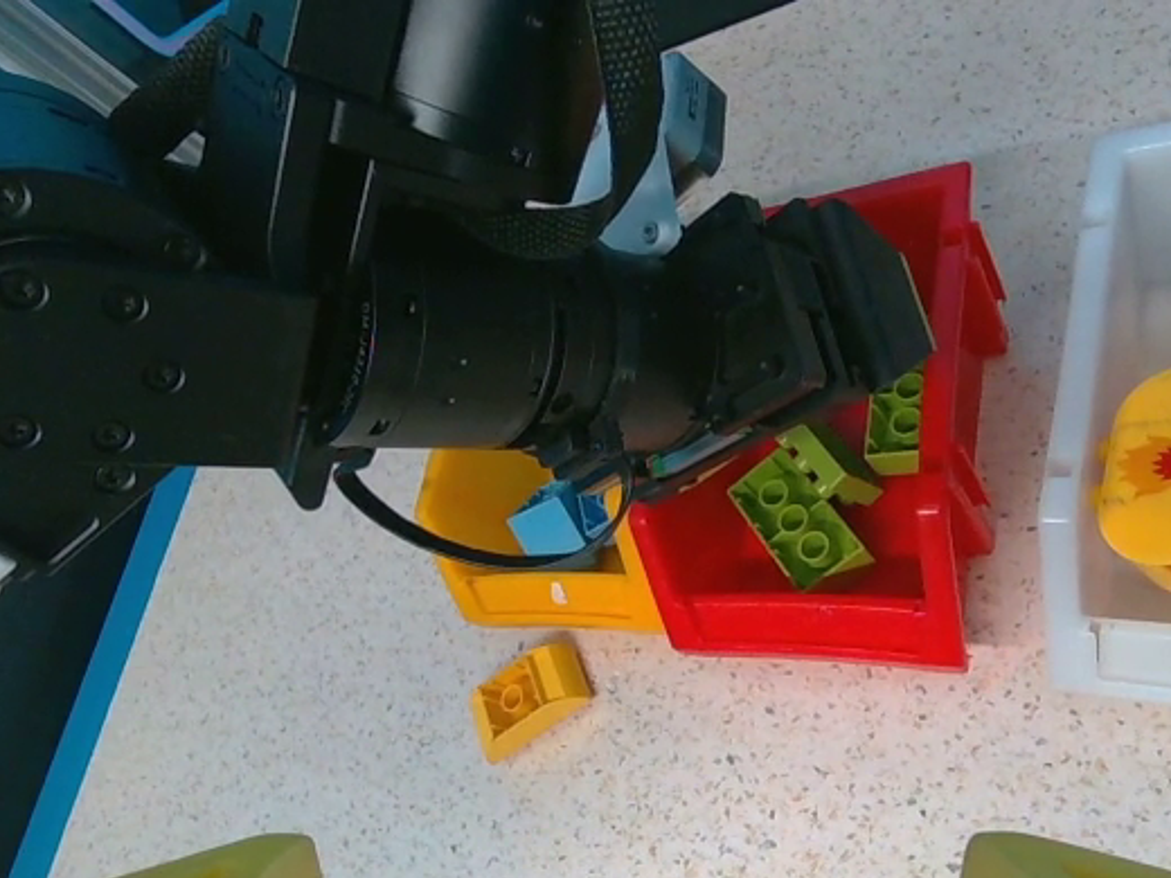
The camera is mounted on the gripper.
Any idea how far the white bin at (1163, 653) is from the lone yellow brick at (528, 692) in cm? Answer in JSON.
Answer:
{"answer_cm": 26.8}
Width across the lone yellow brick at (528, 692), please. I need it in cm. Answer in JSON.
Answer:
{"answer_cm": 3.7}
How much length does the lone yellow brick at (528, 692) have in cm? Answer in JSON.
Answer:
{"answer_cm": 6.1}
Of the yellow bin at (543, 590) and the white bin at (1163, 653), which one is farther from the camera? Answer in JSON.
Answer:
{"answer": "yellow bin"}
